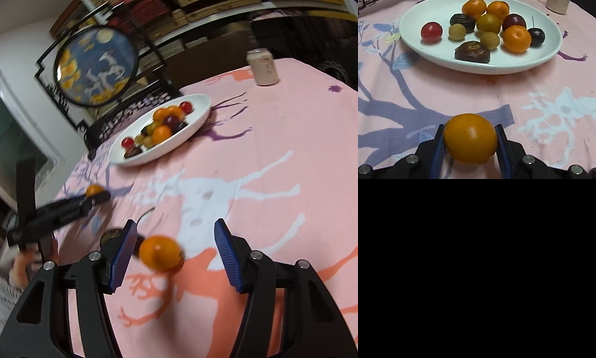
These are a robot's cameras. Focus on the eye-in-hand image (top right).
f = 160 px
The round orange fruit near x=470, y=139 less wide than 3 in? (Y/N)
Y

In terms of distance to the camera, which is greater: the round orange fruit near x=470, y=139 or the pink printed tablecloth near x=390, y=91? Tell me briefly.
The pink printed tablecloth is farther.

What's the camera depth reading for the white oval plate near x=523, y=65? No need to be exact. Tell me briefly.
The white oval plate near x=523, y=65 sits about 6 in away.

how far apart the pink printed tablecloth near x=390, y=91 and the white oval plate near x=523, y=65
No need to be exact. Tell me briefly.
My estimate is 6 in.

